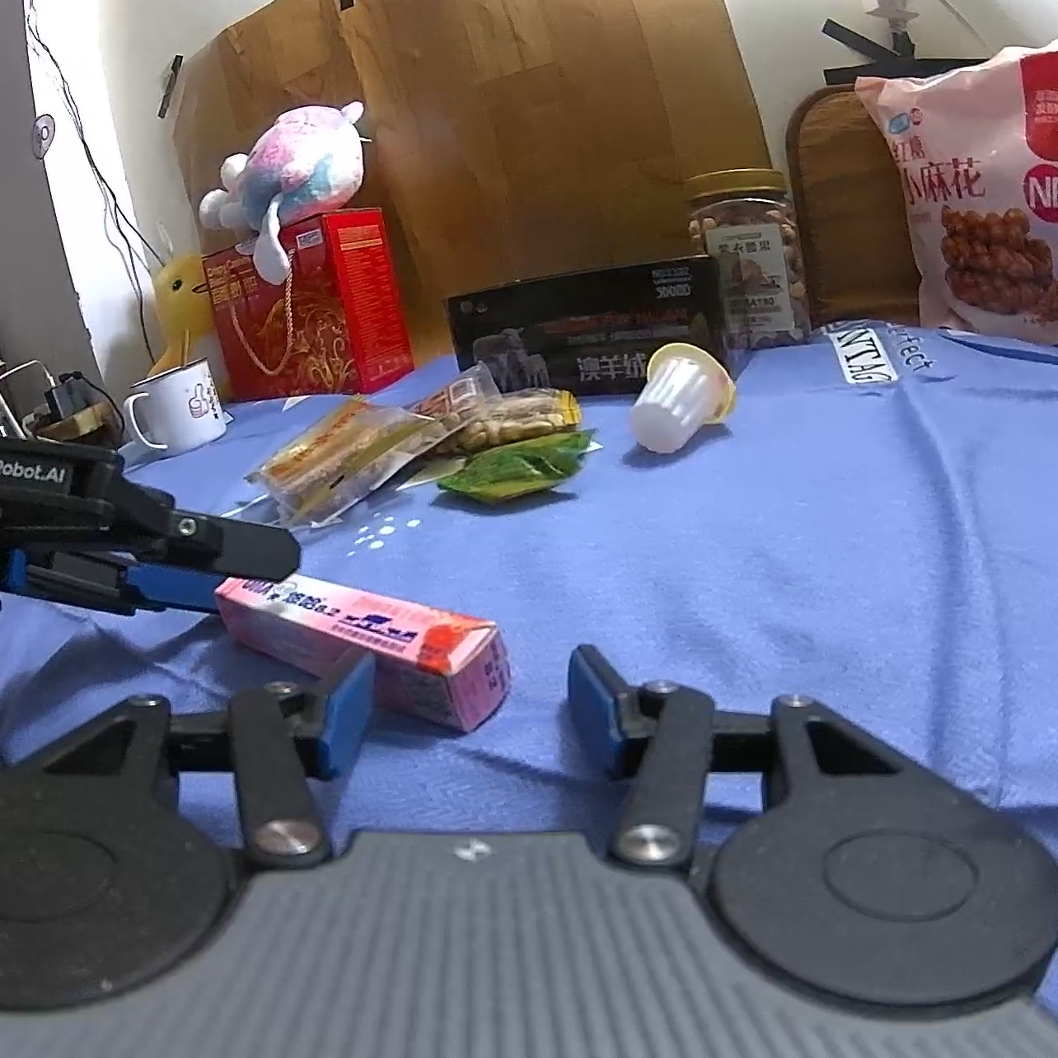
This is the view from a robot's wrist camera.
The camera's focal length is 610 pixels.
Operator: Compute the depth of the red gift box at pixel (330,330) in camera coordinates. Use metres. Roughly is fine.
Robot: around 0.60 m
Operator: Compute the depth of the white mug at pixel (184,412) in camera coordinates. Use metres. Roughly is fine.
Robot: around 0.57 m
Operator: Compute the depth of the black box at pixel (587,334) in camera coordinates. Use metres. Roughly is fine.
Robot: around 0.39 m
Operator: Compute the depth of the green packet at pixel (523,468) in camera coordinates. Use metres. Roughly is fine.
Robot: around 0.27 m
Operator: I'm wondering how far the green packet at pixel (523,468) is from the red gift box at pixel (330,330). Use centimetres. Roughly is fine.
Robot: around 41 cm
